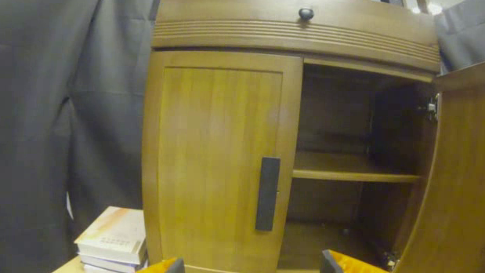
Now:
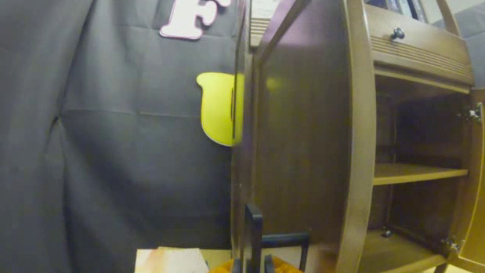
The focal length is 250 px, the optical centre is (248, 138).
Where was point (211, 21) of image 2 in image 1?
hidden
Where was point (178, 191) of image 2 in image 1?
hidden
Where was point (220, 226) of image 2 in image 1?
hidden
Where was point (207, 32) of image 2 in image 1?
hidden
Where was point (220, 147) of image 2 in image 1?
hidden
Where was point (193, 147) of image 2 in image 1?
hidden
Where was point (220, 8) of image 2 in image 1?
hidden
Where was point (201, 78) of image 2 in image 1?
hidden
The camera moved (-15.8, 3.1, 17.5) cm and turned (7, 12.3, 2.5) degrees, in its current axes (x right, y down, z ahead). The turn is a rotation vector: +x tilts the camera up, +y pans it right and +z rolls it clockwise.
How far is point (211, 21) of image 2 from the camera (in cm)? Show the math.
Match in image 1: hidden, so can't triangulate
Estimated depth ≈ 37.9 cm
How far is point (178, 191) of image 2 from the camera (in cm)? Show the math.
Match in image 1: hidden, so can't triangulate
Estimated depth ≈ 34.4 cm
